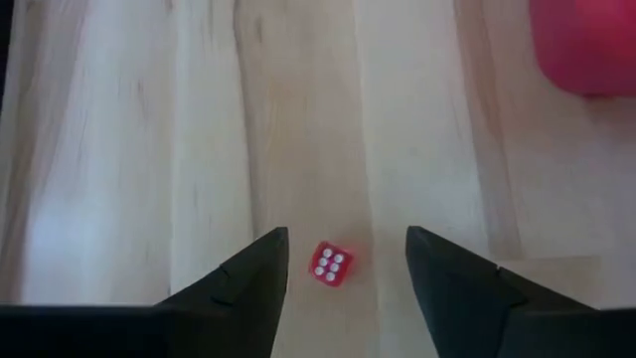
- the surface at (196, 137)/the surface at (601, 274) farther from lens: the surface at (196, 137)
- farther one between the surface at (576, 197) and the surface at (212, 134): the surface at (212, 134)
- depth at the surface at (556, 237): 12.1 cm
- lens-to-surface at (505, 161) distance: 12.9 cm
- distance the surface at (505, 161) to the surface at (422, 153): 3.2 cm
